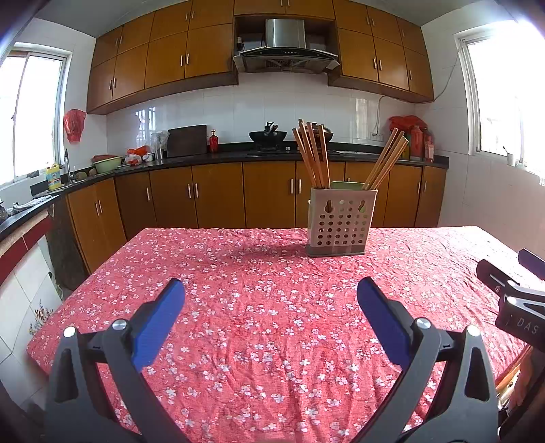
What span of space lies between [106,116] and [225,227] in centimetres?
208.3

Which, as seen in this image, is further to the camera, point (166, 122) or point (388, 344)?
point (166, 122)

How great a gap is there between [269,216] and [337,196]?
4.083 feet

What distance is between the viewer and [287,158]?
145.5cm

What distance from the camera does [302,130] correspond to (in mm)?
303

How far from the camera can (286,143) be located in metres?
1.819

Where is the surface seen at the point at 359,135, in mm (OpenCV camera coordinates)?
(925, -911, 1933)

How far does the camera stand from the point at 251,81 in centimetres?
171.8

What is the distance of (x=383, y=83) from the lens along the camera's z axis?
4.618 feet

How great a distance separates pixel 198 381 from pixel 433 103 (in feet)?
8.747

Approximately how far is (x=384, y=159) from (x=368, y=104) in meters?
2.011

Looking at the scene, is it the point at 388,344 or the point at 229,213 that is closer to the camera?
the point at 388,344

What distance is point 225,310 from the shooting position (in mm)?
283

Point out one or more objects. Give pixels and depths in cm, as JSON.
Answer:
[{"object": "floral tablecloth", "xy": [259, 327], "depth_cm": 25.5}, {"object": "perforated holder", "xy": [341, 222], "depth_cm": 40.0}]

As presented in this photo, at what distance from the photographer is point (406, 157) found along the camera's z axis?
1.772 meters

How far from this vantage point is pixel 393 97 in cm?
176.5

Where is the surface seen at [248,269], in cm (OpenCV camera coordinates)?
(-4.5, 8.9, 38.9)

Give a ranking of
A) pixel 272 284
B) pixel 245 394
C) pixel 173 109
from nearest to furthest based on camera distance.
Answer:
pixel 245 394 < pixel 272 284 < pixel 173 109
